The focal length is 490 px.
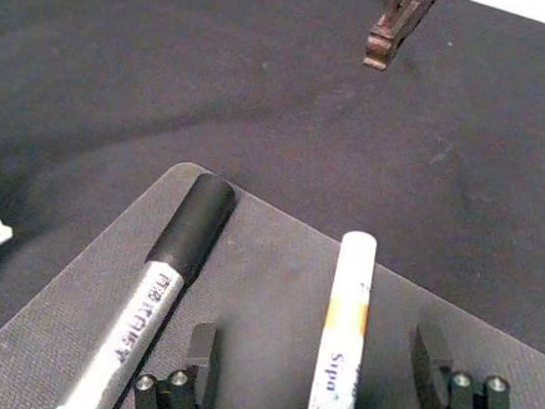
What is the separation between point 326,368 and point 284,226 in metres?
0.069

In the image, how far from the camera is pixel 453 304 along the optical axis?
19.2cm

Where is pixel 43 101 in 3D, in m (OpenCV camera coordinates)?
(-0.124, -0.056, 0.268)

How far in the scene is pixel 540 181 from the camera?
0.739 ft

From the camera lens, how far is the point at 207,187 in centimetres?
21.0

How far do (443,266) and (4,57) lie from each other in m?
0.269

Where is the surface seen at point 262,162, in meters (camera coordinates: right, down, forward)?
(-0.005, -0.020, 0.238)

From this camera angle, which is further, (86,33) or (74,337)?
(86,33)

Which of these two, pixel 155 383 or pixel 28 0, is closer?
pixel 155 383

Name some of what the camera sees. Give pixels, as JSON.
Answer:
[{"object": "water-based marker", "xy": [339, 319]}]

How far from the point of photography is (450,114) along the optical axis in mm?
254

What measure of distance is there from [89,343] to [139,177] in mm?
80

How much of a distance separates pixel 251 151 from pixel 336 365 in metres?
0.116

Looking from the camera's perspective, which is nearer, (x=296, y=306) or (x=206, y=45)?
(x=296, y=306)

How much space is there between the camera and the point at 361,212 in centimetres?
22.0

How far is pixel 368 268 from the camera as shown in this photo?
19.1cm

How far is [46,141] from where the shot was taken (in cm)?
25.0

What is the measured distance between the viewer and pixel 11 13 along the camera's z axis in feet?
1.043
